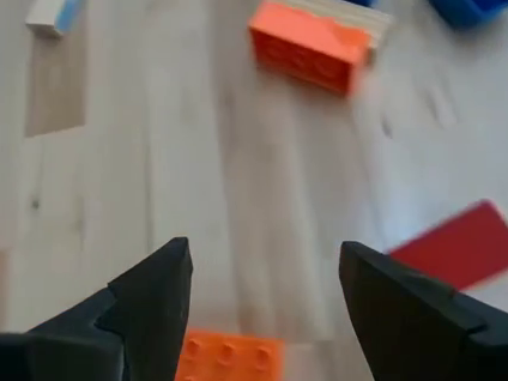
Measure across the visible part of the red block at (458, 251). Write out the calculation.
Physical size ≈ 2.9 cm
Edges: (442, 223), (476, 283)
Size in pixels = √((476 − 442)² + (283 − 223)²) = 69 px
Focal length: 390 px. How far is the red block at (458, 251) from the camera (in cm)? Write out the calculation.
Depth = focal length × physical size / size in pixels = 390 × 2.9 / 69 = 16.4 cm
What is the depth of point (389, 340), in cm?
7.8
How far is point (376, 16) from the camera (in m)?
0.22
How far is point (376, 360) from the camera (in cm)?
8.5
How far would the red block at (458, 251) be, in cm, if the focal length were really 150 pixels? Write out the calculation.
Depth = focal length × physical size / size in pixels = 150 × 2.9 / 69 = 6.3 cm
